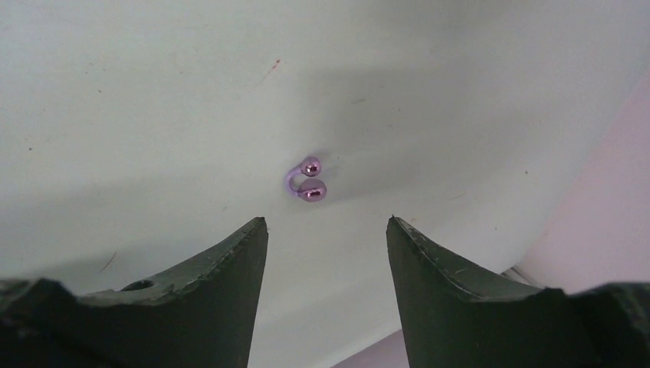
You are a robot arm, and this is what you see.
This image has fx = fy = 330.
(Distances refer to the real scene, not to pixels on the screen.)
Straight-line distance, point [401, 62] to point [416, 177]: 112 mm.
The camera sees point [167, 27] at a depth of 134 mm.
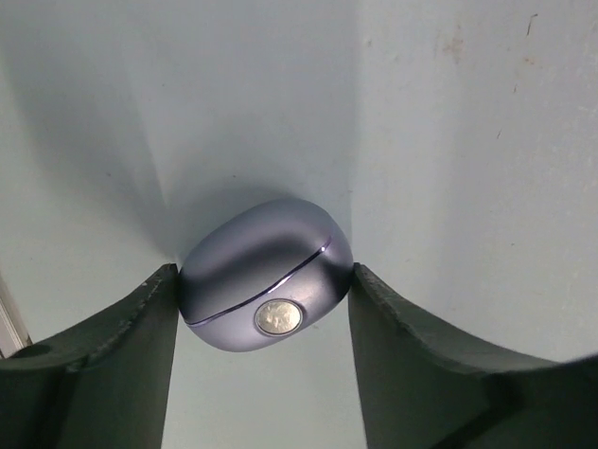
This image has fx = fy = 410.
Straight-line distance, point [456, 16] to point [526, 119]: 44 mm.
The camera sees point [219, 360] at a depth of 178 mm.
